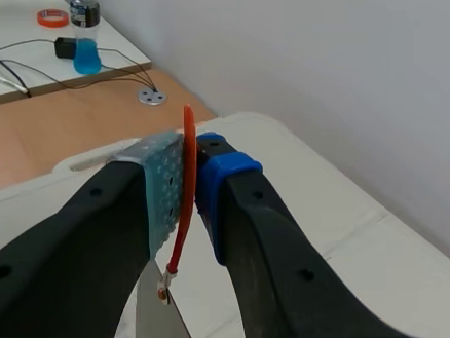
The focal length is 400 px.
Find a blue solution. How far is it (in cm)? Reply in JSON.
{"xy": [85, 60], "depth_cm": 104.9}
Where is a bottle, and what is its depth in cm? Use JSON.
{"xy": [85, 12], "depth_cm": 95.5}
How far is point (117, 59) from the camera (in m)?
1.140
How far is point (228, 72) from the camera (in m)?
0.943
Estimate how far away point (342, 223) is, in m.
0.513
